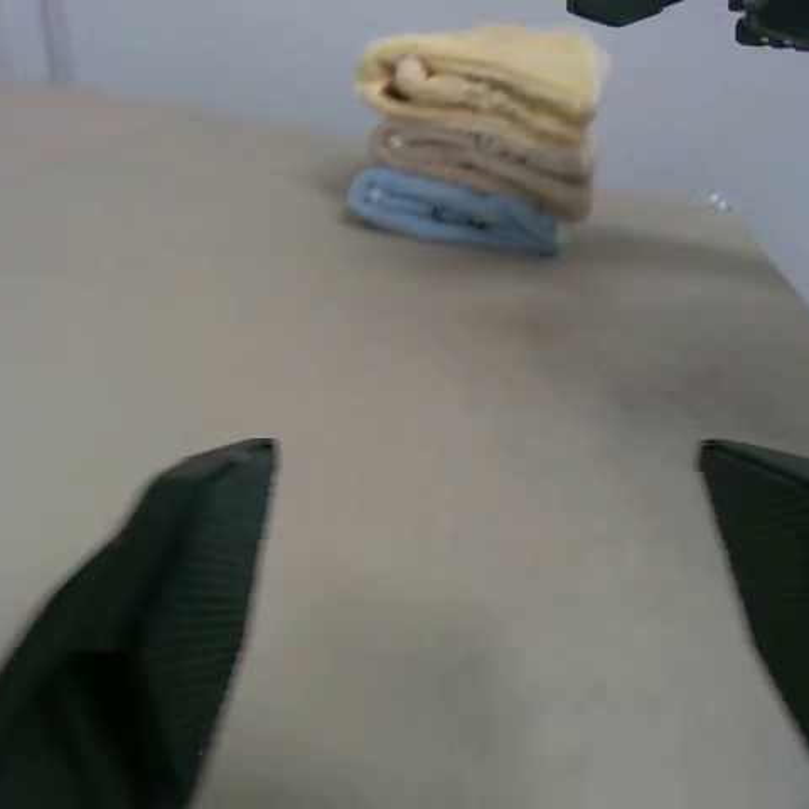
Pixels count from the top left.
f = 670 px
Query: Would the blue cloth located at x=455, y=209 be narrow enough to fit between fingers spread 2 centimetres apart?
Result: No.
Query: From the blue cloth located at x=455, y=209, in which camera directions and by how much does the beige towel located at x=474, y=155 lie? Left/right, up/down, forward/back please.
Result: Right 1.1 centimetres, up 3.0 centimetres, back 1.5 centimetres.
